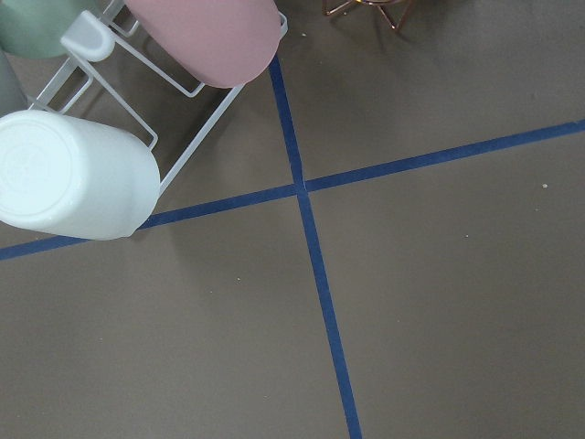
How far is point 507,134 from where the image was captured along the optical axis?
13.89 inches

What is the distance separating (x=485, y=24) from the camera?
1.167 ft

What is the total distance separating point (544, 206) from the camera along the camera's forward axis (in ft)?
1.149

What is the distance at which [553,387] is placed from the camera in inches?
13.64

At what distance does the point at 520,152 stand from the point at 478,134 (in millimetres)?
37

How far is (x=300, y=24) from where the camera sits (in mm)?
362

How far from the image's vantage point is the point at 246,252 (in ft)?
1.177

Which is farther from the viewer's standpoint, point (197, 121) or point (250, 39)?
point (197, 121)

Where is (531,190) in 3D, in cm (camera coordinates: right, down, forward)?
(19.7, -2.6, 35.1)

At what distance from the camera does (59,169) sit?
20.1cm

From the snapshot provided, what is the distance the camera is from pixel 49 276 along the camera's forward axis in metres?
0.365

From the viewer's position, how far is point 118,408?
1.180 feet

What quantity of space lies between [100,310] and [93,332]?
19 mm

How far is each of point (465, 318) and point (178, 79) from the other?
0.314 m

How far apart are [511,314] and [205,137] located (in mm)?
294

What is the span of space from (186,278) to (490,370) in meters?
0.264

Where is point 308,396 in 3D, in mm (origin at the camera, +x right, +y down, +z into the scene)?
(13, 145, 354)

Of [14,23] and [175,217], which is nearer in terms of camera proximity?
[14,23]

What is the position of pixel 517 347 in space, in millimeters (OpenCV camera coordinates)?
(185, 103, 348)

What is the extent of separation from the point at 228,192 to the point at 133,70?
0.133 m

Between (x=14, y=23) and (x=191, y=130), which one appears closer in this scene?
(x=14, y=23)
